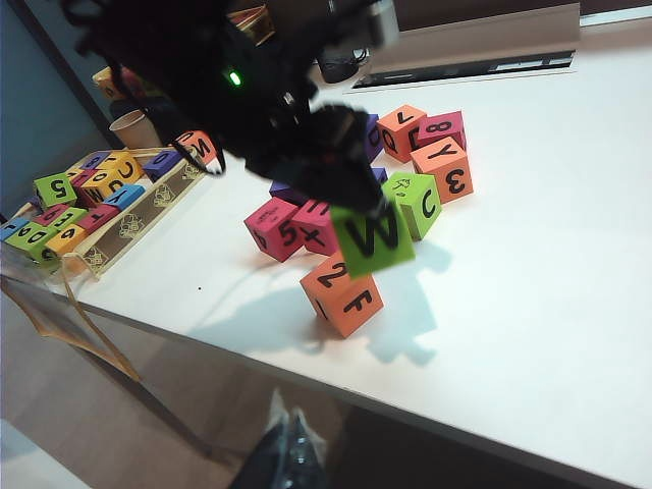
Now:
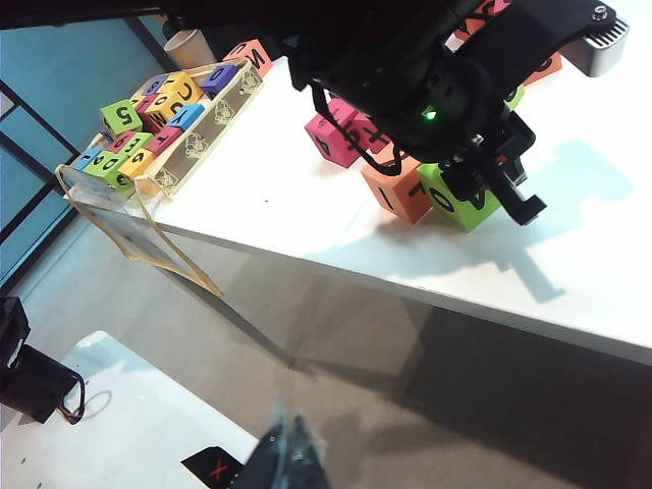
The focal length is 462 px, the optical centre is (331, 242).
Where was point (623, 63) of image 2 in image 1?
[521, 194]
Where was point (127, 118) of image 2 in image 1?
[62, 191]
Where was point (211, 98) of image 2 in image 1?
[153, 180]
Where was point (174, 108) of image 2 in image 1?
[113, 185]
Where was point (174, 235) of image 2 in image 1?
[94, 315]
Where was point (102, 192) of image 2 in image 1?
[24, 265]
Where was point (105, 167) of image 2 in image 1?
[31, 240]
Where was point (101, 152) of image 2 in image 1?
[28, 223]
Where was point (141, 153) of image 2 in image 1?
[72, 229]
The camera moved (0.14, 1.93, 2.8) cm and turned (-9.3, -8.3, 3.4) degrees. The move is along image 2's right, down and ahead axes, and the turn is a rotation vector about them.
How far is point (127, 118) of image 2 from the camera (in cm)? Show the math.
Match in image 1: (62, 191)
Lens distortion: small
Without the rotation = (62, 191) rotated by (9.3, 8.3, -3.4) degrees = (135, 133)
Parallax in y = 133 - 118 = 15 px
Pixels from centre = 133 - 242 = -109 px
Depth = (focal length * move down - pixels from centre * move ahead) / parallax = (462 * 1.93 - (-109) * 2.8) / 15 = (891.66 - (-305.2)) / 15 = 1196.86 / 15 = 79.8 cm
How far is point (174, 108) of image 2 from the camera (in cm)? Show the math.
Match in image 1: (113, 185)
Lens distortion: small
Without the rotation = (113, 185) rotated by (9.3, 8.3, -3.4) degrees = (180, 123)
Parallax in y = 123 - 108 = 15 px
Pixels from centre = 123 - 242 = -119 px
Depth = (focal length * move down - pixels from centre * move ahead) / parallax = (462 * 1.93 - (-119) * 2.8) / 15 = (891.66 - (-333.2)) / 15 = 1224.86 / 15 = 81.7 cm
